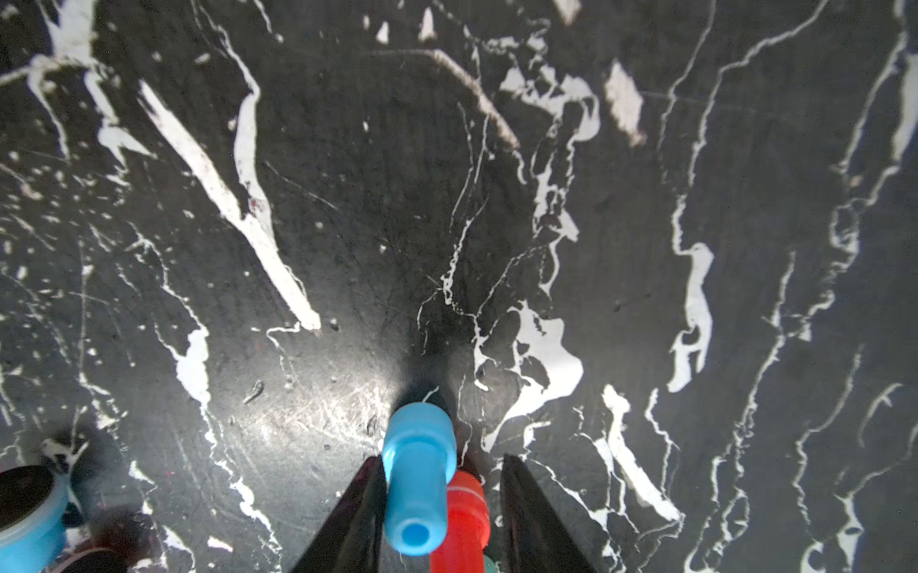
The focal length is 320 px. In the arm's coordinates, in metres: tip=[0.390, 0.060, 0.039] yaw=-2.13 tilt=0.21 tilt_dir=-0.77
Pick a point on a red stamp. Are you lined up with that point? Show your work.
Red stamp: pixel (464, 516)
Going straight down, the gripper lands at: (447, 473)
Gap right in the image ≈ 0.007 m
Gap up in the image ≈ -0.028 m
Image right, in the arm's axes = (cos(yaw), sin(yaw)) = (cos(-2.13), sin(-2.13)) = (-0.531, -0.848)
Image up, in the arm's axes = (-sin(yaw), cos(yaw)) = (0.848, -0.531)
Move = gap right × image right + gap up × image up = 0.007 × (-0.531, -0.848) + (-0.028) × (0.848, -0.531) = (-0.027, 0.009) m
Goal = tip + move = (0.390, 0.060) + (-0.027, 0.009) = (0.363, 0.069) m
Distance to move = √((-0.027)² + 0.009²) = 0.028 m
Lined up (within 0.02 m)? 0.028 ≥ 0.02, so no
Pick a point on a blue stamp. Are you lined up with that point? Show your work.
Blue stamp: pixel (419, 476)
Going straight down, the gripper lands at: (447, 473)
Gap right in the image ≈ -0.009 m
Gap up in the image ≈ 0.001 m
Image right, in the arm's axes = (cos(yaw), sin(yaw)) = (cos(-2.13), sin(-2.13)) = (-0.531, -0.848)
Image up, in the arm's axes = (-sin(yaw), cos(yaw)) = (0.848, -0.531)
Move = gap right × image right + gap up × image up = -0.009 × (-0.531, -0.848) + 0.001 × (0.848, -0.531) = (0.006, 0.007) m
Goal = tip + move = (0.390, 0.060) + (0.006, 0.007) = (0.396, 0.067) m
Distance to move = √(0.006² + 0.007²) = 0.009 m
Lined up (within 0.02 m)? 0.009 < 0.02, so yes
